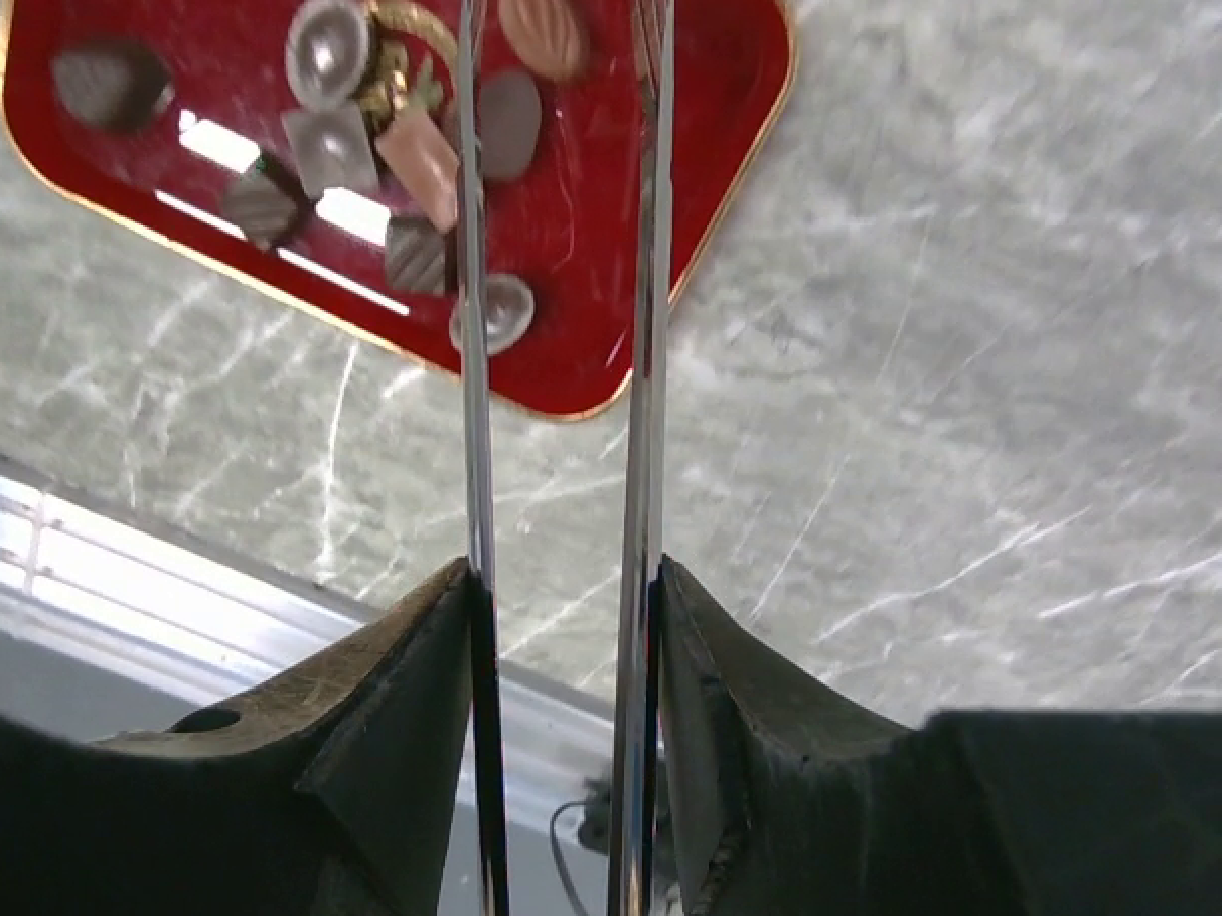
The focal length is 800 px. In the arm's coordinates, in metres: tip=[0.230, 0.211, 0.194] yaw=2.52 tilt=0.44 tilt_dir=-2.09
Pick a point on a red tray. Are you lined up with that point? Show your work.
Red tray: at (562, 226)
Where the gripper would land: (607, 334)
Gap right in the image ≈ -0.017 m
Gap up in the image ≈ 0.041 m
Image right, in the arm's axes = (cos(yaw), sin(yaw)) = (cos(2.52), sin(2.52)) = (-0.813, 0.582)
Image up, in the arm's axes = (-sin(yaw), cos(yaw)) = (-0.582, -0.813)
Move = gap right · image right + gap up · image up = -0.017 · (-0.813, 0.582) + 0.041 · (-0.582, -0.813) = (-0.010, -0.043) m
Target = tip + move = (0.230, 0.211) + (-0.010, -0.043) = (0.220, 0.168) m
Length of the move = √((-0.010)² + (-0.043)²) = 0.044 m
Lined up (within 0.02 m)? 0.044 ≥ 0.02, so no
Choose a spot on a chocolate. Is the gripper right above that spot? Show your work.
Chocolate: at (109, 81)
Where the gripper would land: (607, 334)
Gap right in the image ≈ -0.168 m
Gap up in the image ≈ 0.091 m
Image right, in the arm's axes = (cos(yaw), sin(yaw)) = (cos(2.52), sin(2.52)) = (-0.813, 0.582)
Image up, in the arm's axes = (-sin(yaw), cos(yaw)) = (-0.582, -0.813)
Move = gap right · image right + gap up · image up = -0.168 · (-0.813, 0.582) + 0.091 · (-0.582, -0.813) = (0.084, -0.172) m
Target = tip + move = (0.230, 0.211) + (0.084, -0.172) = (0.314, 0.039) m
Length of the move = √(0.084² + (-0.172)²) = 0.191 m
Lined up (within 0.02 m)? 0.191 ≥ 0.02, so no
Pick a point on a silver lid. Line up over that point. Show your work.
Silver lid: at (329, 39)
Where the gripper would land: (607, 334)
Gap right in the image ≈ -0.089 m
Gap up in the image ≈ 0.102 m
Image right, in the arm's axes = (cos(yaw), sin(yaw)) = (cos(2.52), sin(2.52)) = (-0.813, 0.582)
Image up, in the arm's axes = (-sin(yaw), cos(yaw)) = (-0.582, -0.813)
Move = gap right · image right + gap up · image up = -0.089 · (-0.813, 0.582) + 0.102 · (-0.582, -0.813) = (0.013, -0.135) m
Target = tip + move = (0.230, 0.211) + (0.013, -0.135) = (0.243, 0.076) m
Length of the move = √(0.013² + (-0.135)²) = 0.136 m
Lined up to begin with (within 0.02 m)? 0.136 ≥ 0.02, so no
